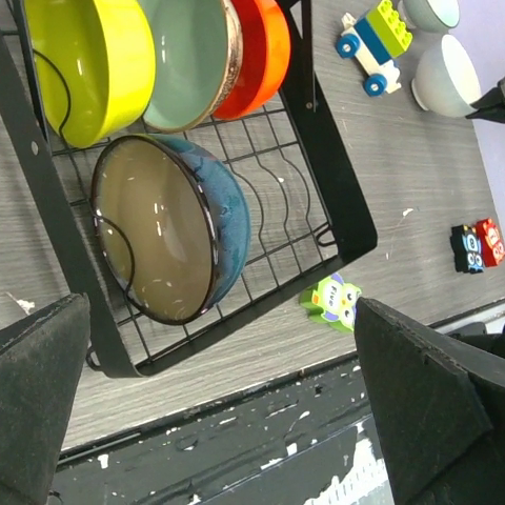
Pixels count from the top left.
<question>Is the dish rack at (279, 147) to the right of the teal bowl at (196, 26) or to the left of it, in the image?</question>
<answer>Right</answer>
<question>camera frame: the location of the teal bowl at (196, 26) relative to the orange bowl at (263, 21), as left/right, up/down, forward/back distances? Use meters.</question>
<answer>0.049 m left, then 0.006 m down, then 0.005 m back</answer>
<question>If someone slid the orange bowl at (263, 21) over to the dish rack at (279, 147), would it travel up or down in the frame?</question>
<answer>Down</answer>
